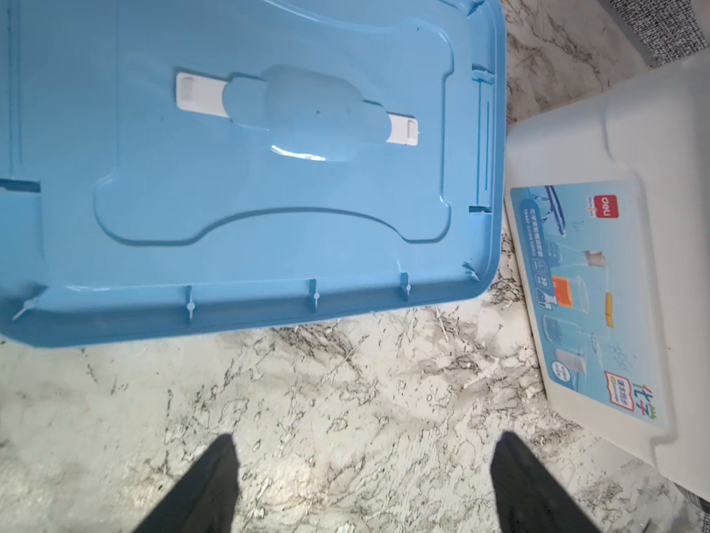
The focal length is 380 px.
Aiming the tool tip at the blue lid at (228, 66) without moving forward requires 7.5cm left and 7.2cm up.
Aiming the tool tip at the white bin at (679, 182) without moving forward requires 18.5cm right and 1.6cm up.
